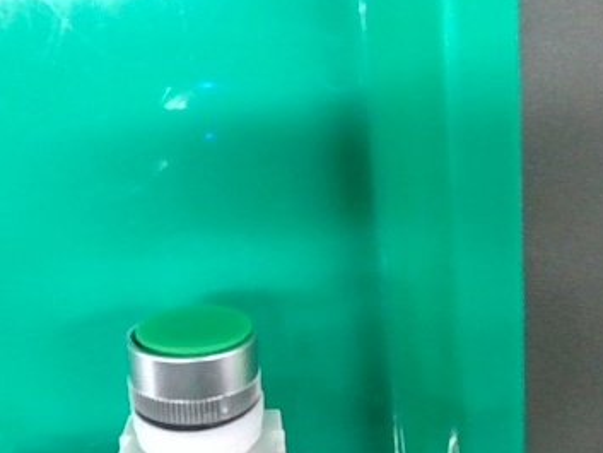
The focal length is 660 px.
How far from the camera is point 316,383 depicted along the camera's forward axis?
0.173 meters

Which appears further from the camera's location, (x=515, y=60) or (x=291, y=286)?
(x=291, y=286)

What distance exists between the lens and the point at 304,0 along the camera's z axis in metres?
0.150

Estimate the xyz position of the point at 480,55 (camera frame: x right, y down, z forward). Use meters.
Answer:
(0.033, -0.031, 0.128)

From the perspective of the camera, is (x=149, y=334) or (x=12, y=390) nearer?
(x=149, y=334)

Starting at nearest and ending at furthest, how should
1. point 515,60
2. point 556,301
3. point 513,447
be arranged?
point 515,60 < point 513,447 < point 556,301

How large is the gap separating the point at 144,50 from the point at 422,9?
6.1 cm

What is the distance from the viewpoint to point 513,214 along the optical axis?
0.136 metres

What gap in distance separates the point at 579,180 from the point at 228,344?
9.6cm

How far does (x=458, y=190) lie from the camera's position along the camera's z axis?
0.135 meters

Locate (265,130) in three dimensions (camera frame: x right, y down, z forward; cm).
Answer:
(-0.9, -2.2, 15.6)

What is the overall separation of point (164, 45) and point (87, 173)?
35mm

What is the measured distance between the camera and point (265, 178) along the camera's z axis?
0.159 meters

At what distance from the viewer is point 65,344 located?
16.5 cm

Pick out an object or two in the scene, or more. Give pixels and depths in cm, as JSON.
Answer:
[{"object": "green-capped button", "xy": [192, 399], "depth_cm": 12.6}]

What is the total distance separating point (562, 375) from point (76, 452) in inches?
5.27

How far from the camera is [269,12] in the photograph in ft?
0.492

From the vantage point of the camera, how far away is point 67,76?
149mm
